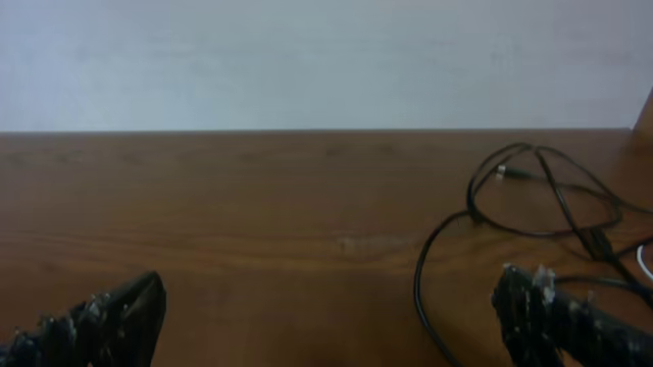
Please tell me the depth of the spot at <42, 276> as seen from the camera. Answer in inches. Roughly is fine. The spot at <42, 276> sits about 13 inches away.
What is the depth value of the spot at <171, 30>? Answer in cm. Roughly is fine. I'd say 55 centimetres.
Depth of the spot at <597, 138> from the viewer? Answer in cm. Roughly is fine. 59 centimetres, roughly.
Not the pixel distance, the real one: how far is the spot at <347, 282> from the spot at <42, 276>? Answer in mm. Somewhere around 302 millimetres.
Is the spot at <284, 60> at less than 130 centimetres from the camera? Yes
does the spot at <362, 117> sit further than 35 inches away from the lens No
